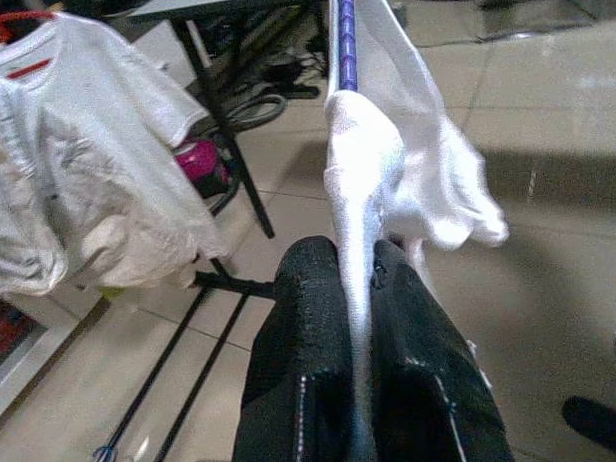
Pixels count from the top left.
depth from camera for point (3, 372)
96.6 cm

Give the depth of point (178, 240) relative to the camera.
77.3 cm

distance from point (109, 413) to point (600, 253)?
118.3 cm

